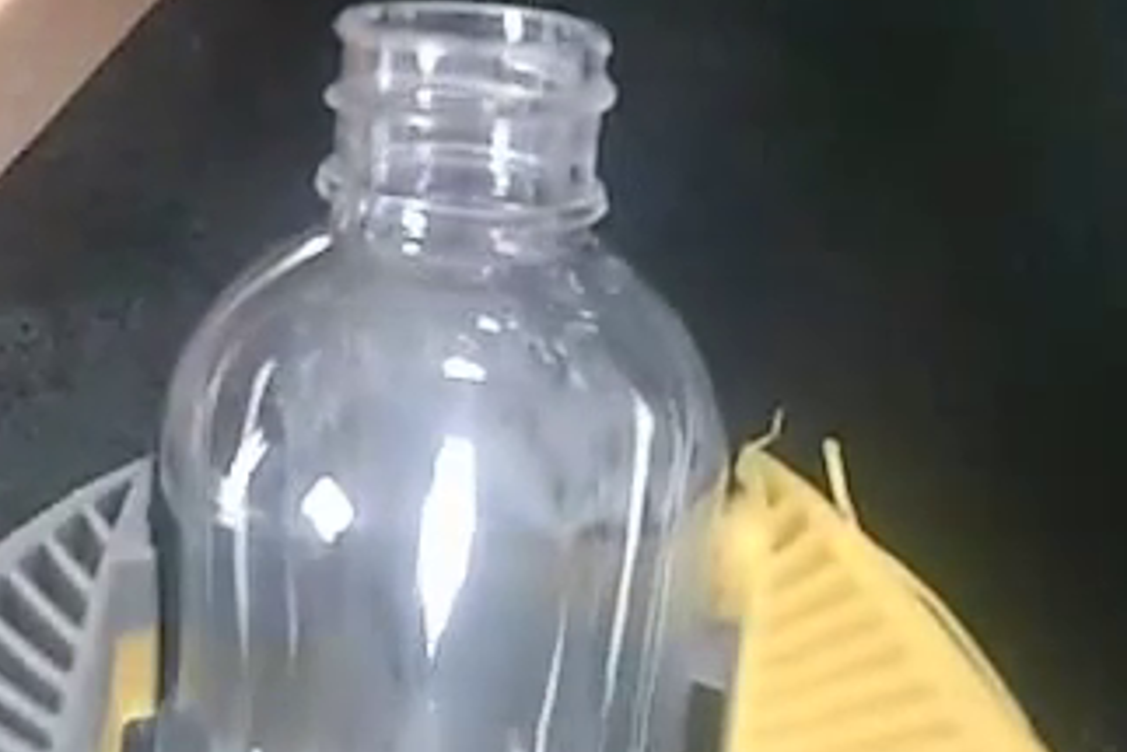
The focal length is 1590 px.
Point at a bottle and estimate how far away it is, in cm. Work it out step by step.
Location: (442, 449)
Endpoints: (163, 572), (702, 582)
Span in pixels = sqrt((702 - 163)^2 + (582 - 572)^2) = 539 px
Physical span ≈ 4.1 cm
Distance = focal length * physical span / span in pixels = 1590 * 4.1 / 539 = 12.1 cm
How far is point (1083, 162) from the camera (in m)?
0.164
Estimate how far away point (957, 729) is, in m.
0.098
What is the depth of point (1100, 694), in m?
0.173
